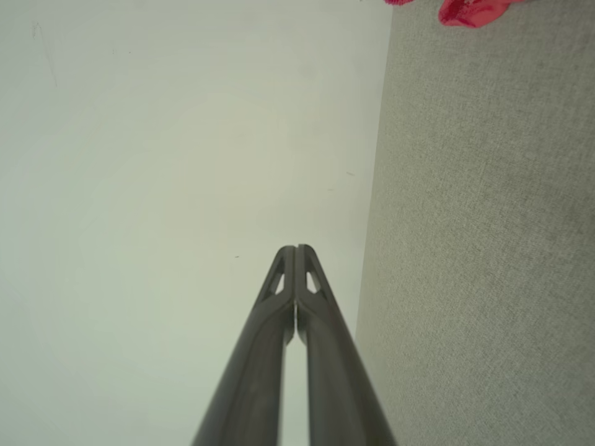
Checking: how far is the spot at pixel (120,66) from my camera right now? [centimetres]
Approximately 38.4 centimetres
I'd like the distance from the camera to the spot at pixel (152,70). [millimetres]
Approximately 389 millimetres
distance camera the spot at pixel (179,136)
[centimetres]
Approximately 41.4 centimetres
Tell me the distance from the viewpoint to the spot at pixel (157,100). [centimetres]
Approximately 39.9 centimetres
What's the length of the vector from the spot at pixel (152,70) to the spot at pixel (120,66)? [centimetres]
Approximately 3.8 centimetres
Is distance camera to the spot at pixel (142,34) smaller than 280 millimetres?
No
